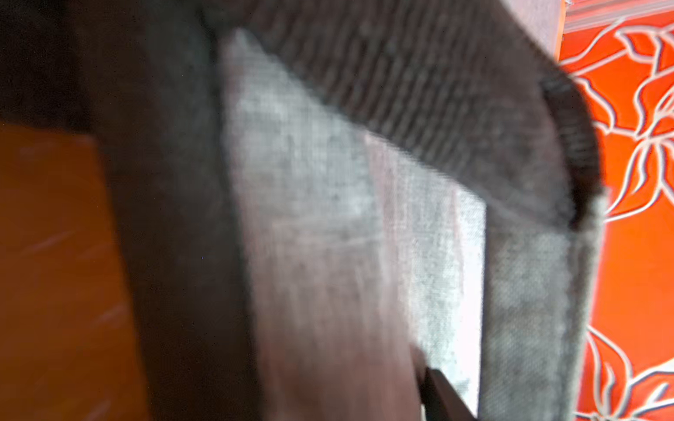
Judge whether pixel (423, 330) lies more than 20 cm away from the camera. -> No.
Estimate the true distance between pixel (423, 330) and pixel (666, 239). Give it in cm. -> 59.8 cm.
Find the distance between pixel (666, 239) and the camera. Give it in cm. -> 44.8 cm.
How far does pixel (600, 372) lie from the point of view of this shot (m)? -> 0.480 m.
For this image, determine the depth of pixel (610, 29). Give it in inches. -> 20.3 in.
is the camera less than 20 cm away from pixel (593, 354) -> No.
